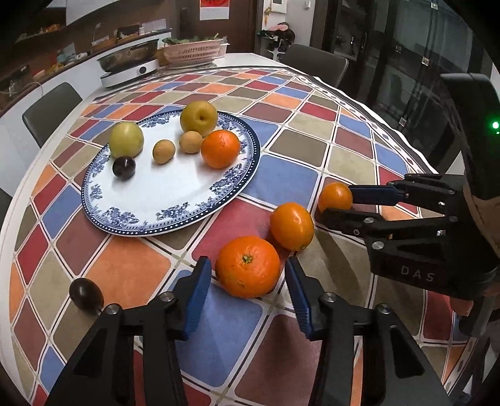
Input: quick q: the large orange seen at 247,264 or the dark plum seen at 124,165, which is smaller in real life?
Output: the dark plum
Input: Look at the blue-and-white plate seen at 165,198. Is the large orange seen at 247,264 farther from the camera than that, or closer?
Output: closer
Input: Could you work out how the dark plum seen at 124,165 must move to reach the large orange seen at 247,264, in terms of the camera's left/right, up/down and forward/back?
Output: right by 130 millimetres, down by 79 millimetres, back by 62 millimetres
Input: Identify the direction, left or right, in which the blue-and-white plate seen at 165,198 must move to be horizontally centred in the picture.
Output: right
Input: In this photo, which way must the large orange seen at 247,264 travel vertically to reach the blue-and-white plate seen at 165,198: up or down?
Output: up
